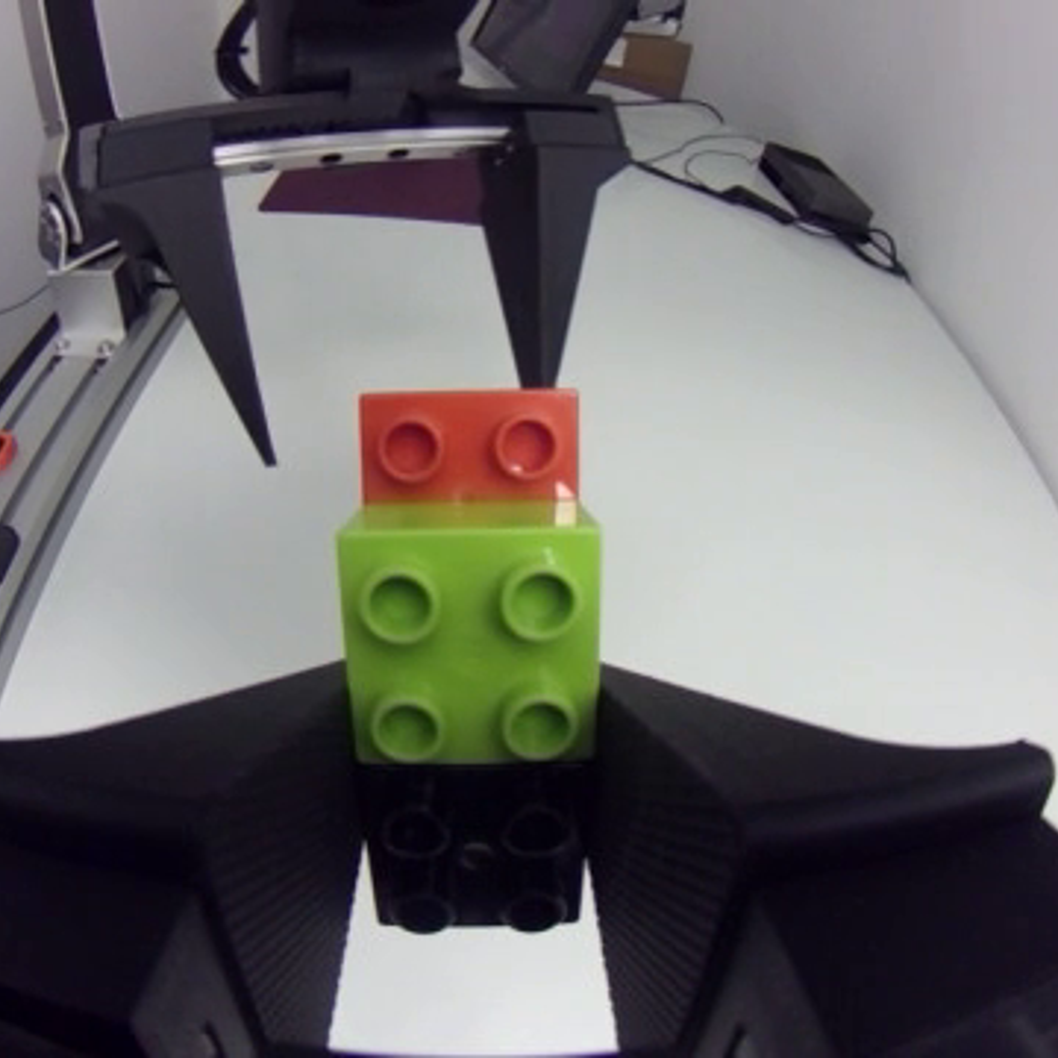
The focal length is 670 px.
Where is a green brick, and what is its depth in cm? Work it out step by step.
Pixel: (468, 574)
Edges: (345, 633), (598, 633)
Size in pixels = 598 − 345 = 253 px
Real size ≈ 3.2 cm
Distance from the camera = focal length × real size / size in pixels = 670 × 3.2 / 253 = 8.5 cm
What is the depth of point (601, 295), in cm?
61.1
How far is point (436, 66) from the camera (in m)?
0.151
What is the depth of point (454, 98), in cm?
16.4
